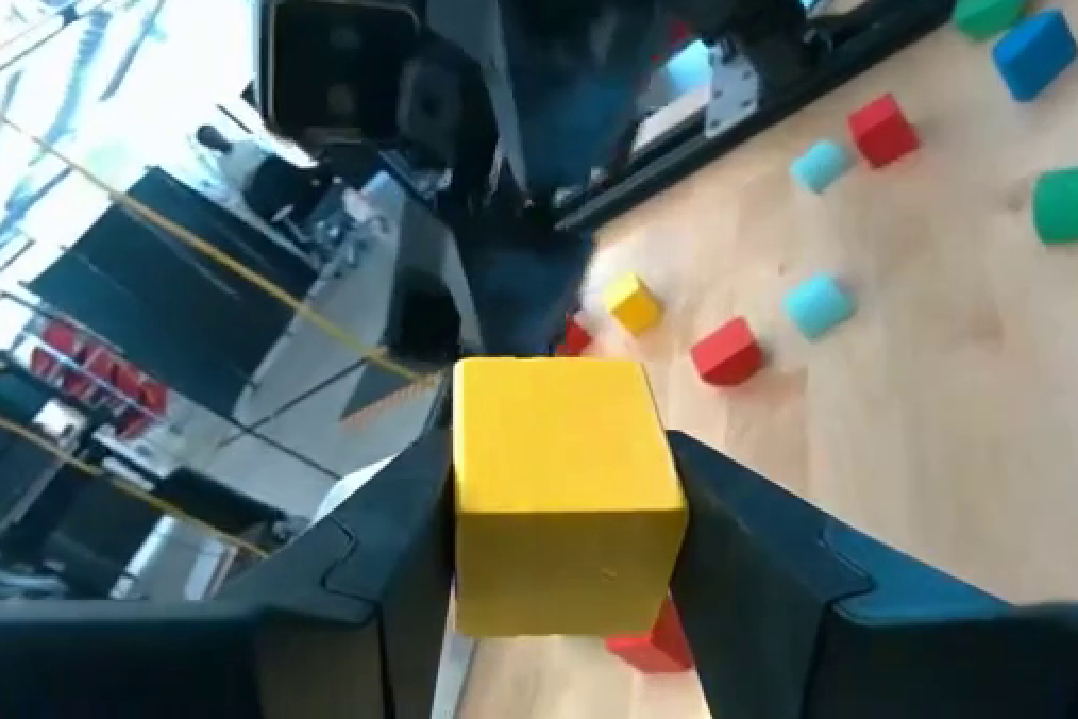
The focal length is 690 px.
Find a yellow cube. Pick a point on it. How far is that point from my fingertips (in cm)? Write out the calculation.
Where the fingertips would meet: at (566, 463), depth ≈ 11.0 cm
Yellow cube: at (560, 483), depth ≈ 8.8 cm
Forward = object depth - fingertip depth = 8.8 - 11.0 = -2.2 cm
Right of the fingertips ≈ -0.3 cm
Down from the fingertips ≈ -0.1 cm
Total distance = √(forward² + right² + down²) = √((-2.2)² + (-0.3)² + (-0.1)²) = 2.2 cm
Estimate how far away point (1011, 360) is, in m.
0.30
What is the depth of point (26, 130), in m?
4.09
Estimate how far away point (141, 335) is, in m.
4.56
